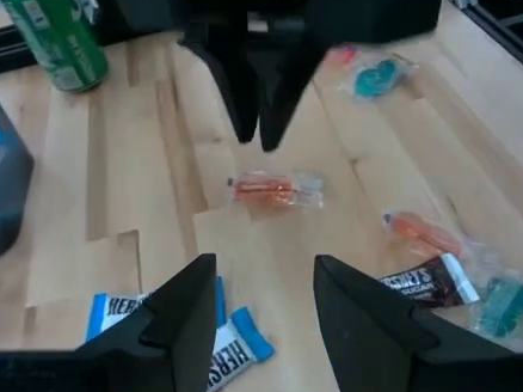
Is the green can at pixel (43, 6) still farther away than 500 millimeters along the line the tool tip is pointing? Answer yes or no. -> No.
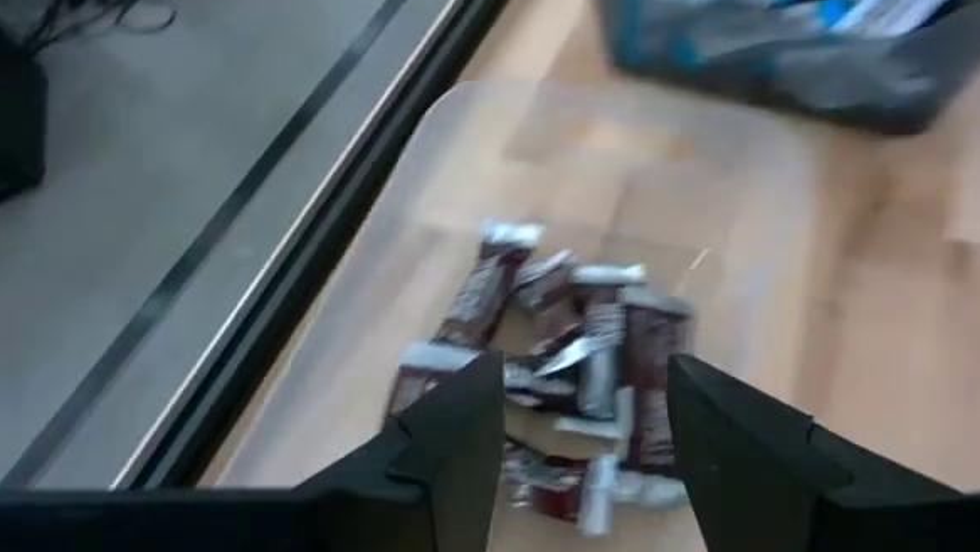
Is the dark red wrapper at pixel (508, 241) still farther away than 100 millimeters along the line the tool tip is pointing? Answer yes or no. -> Yes.
